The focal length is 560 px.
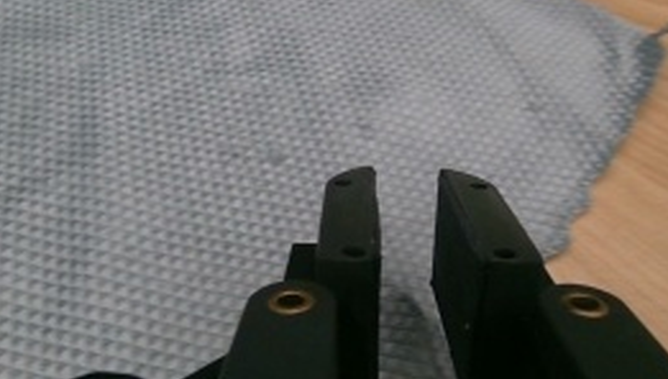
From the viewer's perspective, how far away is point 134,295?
0.122 m

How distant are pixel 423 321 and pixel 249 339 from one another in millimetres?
44

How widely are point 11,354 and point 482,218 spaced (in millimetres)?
99

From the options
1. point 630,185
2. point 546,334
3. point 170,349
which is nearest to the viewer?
point 546,334

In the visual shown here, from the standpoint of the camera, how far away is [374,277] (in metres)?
0.075

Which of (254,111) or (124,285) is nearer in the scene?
(124,285)

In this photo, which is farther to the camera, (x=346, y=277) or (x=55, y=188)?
(x=55, y=188)

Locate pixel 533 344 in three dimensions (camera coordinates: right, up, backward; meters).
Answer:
(0.026, -0.020, -0.071)

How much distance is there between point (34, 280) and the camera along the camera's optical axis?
4.91 inches

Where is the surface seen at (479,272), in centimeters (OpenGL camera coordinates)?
(2.0, -1.1, -7.4)

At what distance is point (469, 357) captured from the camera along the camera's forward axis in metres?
0.077

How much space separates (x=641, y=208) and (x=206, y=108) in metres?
0.114

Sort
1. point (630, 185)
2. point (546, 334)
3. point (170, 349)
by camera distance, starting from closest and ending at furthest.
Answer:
1. point (546, 334)
2. point (170, 349)
3. point (630, 185)

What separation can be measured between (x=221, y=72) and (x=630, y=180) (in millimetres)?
113

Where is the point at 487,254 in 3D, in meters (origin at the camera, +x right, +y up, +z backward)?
(0.021, -0.009, -0.074)

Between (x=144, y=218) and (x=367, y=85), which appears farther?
(x=367, y=85)

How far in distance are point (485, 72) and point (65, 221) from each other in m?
0.117

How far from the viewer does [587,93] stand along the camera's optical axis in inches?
6.06

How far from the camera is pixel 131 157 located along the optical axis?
14.3 cm

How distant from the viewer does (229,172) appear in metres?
0.140

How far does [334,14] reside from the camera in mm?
172

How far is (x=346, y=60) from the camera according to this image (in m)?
0.161

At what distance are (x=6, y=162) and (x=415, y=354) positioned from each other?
112 millimetres
